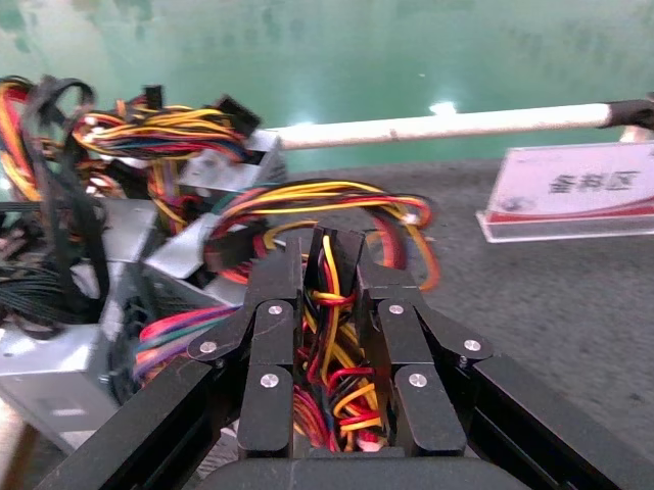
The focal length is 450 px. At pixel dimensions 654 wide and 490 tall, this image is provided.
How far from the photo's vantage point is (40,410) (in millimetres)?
268

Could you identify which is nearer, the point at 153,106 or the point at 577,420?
the point at 577,420

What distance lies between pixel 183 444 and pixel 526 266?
1.491 ft

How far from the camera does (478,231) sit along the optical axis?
1.678 feet

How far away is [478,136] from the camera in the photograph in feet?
1.875

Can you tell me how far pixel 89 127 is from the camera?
1.081 feet

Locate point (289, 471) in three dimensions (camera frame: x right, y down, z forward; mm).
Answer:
(-6, 34, 65)

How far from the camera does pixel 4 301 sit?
0.744 feet

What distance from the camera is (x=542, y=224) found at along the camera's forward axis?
0.511 m

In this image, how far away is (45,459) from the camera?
32.9 centimetres

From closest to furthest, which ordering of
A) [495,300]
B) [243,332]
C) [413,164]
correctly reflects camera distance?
[243,332] → [495,300] → [413,164]

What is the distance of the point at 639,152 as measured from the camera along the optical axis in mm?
464

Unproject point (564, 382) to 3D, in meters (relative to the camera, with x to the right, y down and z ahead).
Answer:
(0.199, 0.116, 0.385)

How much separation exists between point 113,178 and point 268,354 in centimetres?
31.1

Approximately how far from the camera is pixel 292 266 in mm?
138

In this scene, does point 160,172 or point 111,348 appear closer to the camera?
point 111,348

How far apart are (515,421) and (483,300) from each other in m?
0.373

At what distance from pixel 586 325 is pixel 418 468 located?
1.397ft

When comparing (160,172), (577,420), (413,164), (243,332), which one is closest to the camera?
(577,420)

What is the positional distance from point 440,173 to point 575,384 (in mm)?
299

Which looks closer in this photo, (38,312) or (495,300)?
(38,312)

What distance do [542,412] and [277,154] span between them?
1.124 feet

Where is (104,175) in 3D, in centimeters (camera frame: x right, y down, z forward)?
(-18.1, -5.7, 35.1)
